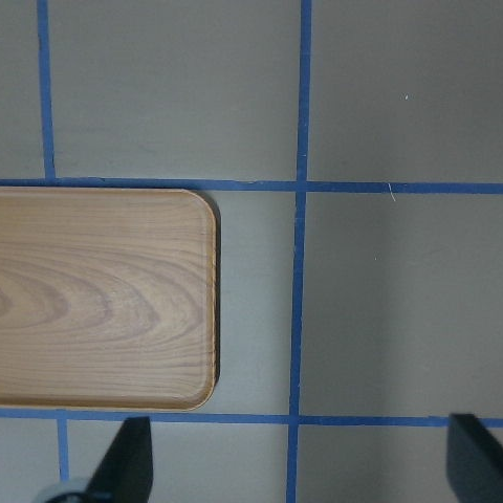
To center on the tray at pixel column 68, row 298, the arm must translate left.
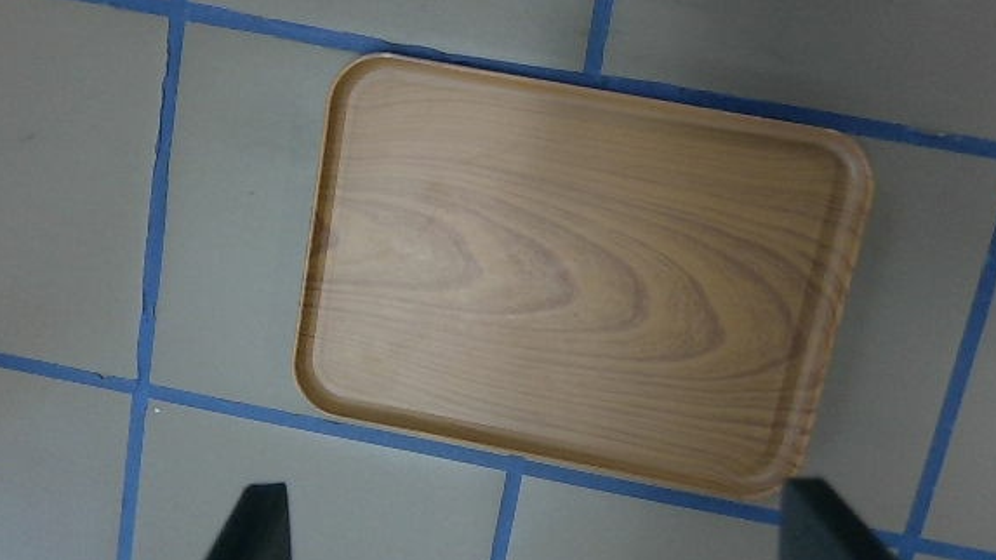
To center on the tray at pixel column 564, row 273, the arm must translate right.
